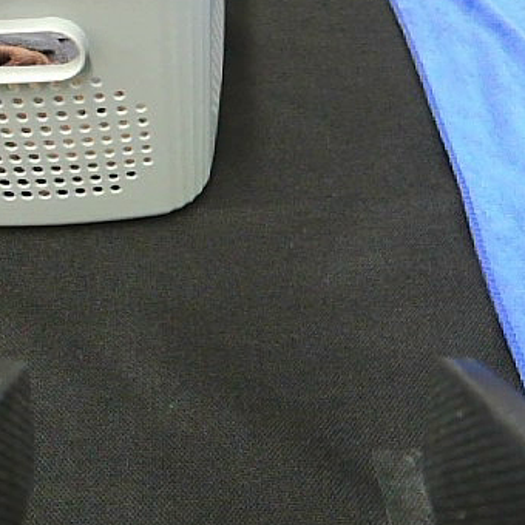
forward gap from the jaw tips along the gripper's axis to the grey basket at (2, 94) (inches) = 11.5
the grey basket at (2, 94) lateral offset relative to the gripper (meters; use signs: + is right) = -0.113
